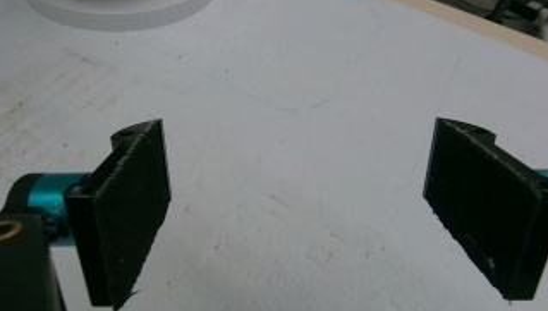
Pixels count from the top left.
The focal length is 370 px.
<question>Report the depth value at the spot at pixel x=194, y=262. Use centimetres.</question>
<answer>~18.1 cm</answer>
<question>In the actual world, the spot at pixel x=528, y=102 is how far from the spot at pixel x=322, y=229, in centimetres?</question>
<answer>~21.0 cm</answer>
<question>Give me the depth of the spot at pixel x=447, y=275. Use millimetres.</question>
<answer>~191 mm</answer>
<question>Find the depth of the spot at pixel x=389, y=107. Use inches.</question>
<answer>~10.6 in</answer>
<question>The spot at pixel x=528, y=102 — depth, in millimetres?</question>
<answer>~291 mm</answer>
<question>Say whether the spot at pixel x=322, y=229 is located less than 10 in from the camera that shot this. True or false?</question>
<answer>true</answer>
